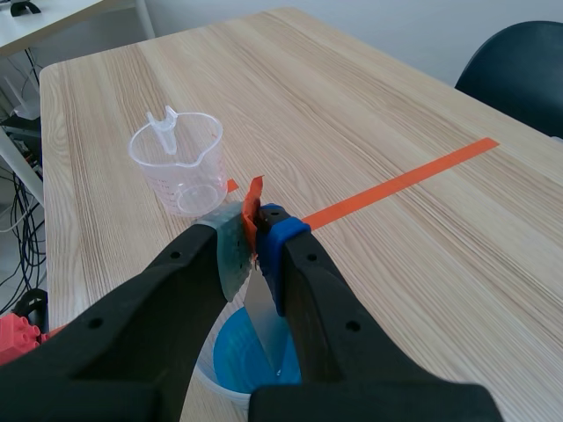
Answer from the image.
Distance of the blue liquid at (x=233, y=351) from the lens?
Approximately 0.266 meters.
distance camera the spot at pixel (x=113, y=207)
I'd estimate 0.417 meters.
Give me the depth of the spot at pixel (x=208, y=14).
Estimated at 1.250 meters.
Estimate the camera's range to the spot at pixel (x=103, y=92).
Somewhere near 0.635 meters.
